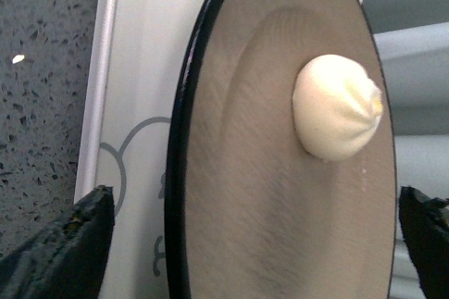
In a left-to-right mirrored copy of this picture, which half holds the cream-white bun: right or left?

Left.

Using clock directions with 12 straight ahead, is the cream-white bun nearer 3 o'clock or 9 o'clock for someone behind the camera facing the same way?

3 o'clock.

